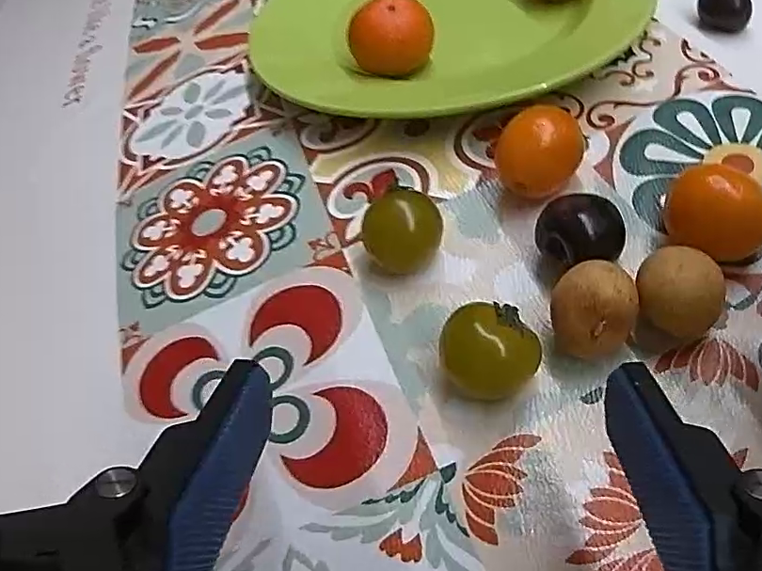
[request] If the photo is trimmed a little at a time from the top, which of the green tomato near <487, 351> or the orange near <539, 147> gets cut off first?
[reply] The orange
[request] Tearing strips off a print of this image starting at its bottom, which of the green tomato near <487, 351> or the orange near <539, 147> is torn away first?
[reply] The green tomato
